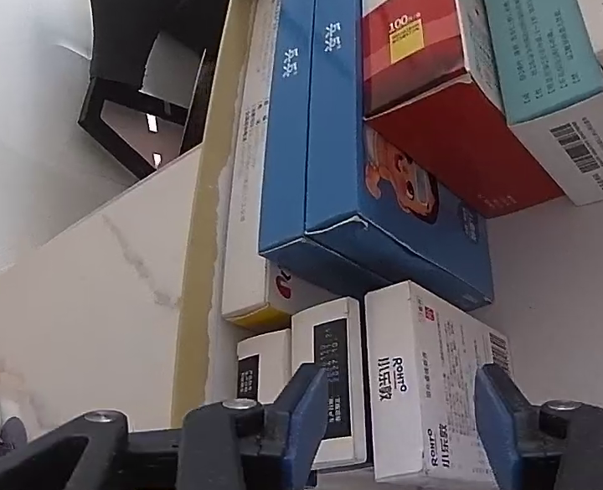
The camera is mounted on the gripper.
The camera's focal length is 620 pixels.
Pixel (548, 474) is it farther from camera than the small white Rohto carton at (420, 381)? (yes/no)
no

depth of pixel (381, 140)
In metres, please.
0.240

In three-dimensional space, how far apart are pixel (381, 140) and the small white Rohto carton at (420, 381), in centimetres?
9.4

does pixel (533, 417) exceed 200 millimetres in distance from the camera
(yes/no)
no

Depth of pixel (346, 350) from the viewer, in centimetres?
21.6

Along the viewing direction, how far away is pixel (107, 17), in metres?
1.086

